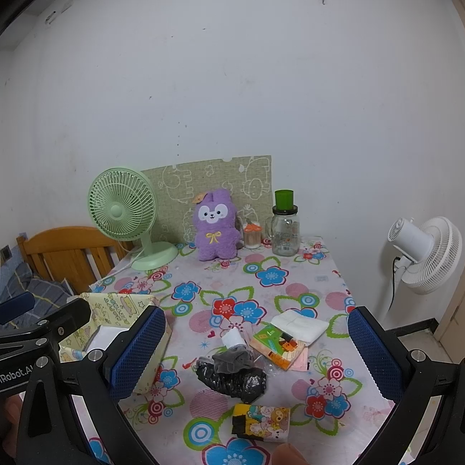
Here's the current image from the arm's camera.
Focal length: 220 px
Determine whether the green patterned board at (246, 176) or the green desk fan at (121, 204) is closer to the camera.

Going with the green desk fan.

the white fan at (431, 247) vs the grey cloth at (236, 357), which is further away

The white fan is deeper.

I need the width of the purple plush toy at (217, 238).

Somewhere near 12.2cm.

